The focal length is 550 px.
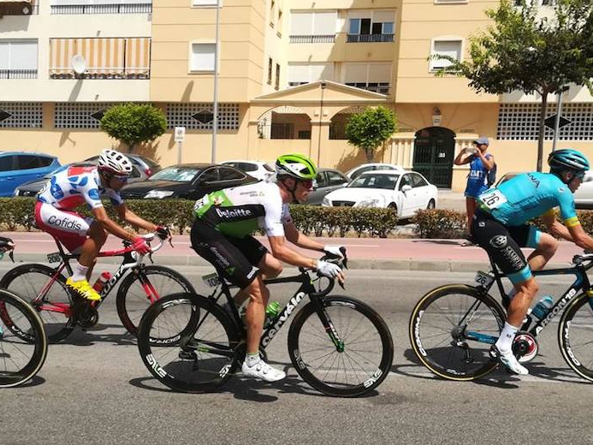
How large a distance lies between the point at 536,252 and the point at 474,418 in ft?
5.82

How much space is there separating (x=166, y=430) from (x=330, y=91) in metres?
27.3

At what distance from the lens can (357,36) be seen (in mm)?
33270

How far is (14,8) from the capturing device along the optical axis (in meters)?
30.8

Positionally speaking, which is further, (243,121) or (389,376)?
(243,121)

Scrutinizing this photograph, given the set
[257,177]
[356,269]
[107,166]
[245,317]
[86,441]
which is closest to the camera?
[86,441]

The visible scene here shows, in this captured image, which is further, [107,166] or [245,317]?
[107,166]

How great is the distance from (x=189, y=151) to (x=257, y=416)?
92.3 feet

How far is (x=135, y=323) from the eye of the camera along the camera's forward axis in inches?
218

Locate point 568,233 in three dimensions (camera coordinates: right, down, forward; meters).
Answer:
(2.27, 0.09, 4.50)

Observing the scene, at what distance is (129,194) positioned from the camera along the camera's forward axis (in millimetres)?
13527

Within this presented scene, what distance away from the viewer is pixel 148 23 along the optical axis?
29.7 metres

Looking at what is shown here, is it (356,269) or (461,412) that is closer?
(461,412)

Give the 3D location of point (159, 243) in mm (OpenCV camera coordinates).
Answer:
(-1355, 207, 5565)

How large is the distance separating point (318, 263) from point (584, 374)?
8.17 feet

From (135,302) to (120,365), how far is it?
0.75 meters

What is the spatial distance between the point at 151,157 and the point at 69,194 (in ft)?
85.9

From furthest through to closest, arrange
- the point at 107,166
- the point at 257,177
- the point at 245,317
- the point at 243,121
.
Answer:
the point at 243,121
the point at 257,177
the point at 107,166
the point at 245,317

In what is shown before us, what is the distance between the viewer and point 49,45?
30.4m

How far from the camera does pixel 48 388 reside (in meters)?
4.38

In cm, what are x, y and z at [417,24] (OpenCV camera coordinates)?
(619, -1015, 2791)

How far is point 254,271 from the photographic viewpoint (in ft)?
13.6

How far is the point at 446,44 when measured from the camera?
27611 mm
